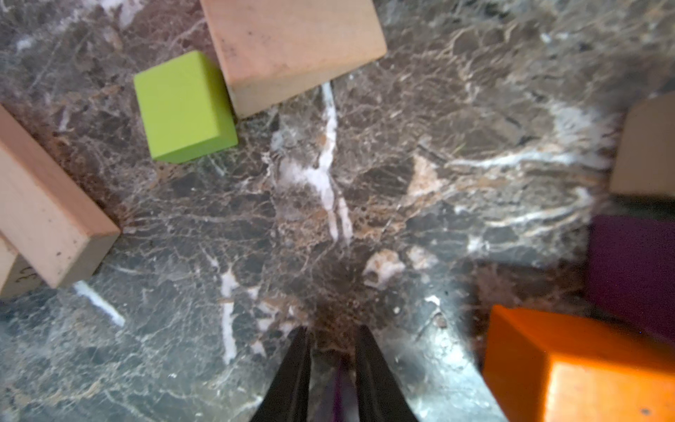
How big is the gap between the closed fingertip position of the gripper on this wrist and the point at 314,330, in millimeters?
9

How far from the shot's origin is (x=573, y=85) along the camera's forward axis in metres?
0.083

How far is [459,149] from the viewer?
3.50 inches

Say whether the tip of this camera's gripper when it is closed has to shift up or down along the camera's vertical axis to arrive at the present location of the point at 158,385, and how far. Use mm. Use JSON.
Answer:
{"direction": "down", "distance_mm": 29}

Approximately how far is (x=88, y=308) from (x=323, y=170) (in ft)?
0.427

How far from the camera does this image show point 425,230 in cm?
9.2

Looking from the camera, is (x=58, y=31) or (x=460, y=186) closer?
(x=460, y=186)

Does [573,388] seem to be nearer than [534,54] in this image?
Yes

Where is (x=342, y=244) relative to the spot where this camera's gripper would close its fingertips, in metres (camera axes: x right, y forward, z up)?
(0.004, 0.001, 0.035)

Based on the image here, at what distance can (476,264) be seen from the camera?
90 millimetres

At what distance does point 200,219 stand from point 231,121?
0.042 meters

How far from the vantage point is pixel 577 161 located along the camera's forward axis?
0.275ft

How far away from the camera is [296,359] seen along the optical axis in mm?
75

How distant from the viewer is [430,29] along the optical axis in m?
0.089

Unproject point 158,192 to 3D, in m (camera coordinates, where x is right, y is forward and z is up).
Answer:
(-0.078, 0.106, 0.005)

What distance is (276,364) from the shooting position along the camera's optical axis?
102 millimetres

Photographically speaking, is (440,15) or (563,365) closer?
(563,365)

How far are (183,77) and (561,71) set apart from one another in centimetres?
13.5

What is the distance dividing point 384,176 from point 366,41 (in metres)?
0.047

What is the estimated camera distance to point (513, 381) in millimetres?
73

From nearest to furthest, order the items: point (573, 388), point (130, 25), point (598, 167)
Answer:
1. point (573, 388)
2. point (598, 167)
3. point (130, 25)

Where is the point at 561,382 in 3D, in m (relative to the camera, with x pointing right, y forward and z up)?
(0.059, 0.061, -0.043)

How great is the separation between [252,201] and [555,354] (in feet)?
0.350

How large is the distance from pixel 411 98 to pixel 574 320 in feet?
0.300

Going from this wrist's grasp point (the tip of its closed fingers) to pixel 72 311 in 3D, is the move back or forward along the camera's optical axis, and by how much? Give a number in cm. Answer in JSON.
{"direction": "forward", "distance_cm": 2.0}

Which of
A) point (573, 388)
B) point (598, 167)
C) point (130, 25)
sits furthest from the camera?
point (130, 25)

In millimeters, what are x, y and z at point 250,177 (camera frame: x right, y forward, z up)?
(-34, 100, 11)
